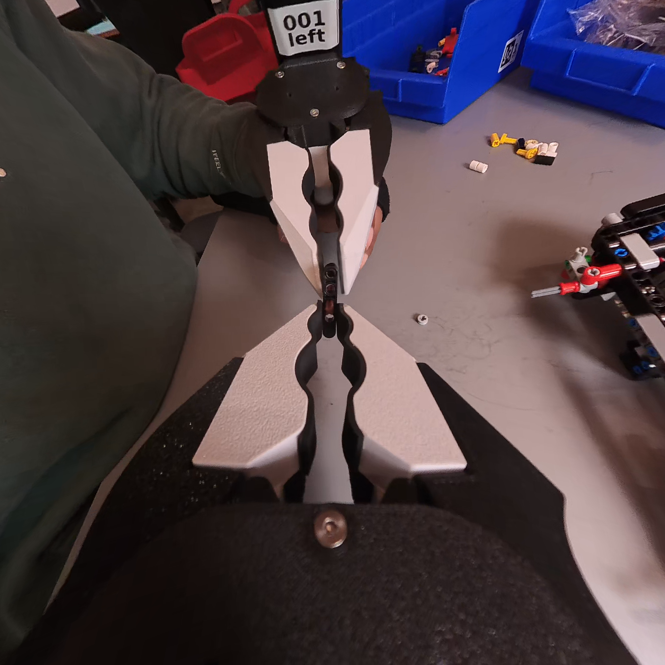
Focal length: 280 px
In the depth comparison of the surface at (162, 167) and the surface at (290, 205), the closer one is the surface at (290, 205).
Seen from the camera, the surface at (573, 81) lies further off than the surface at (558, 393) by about 139 millimetres.
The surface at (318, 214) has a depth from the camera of 223 millimetres.
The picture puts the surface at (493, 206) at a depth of 264 millimetres.
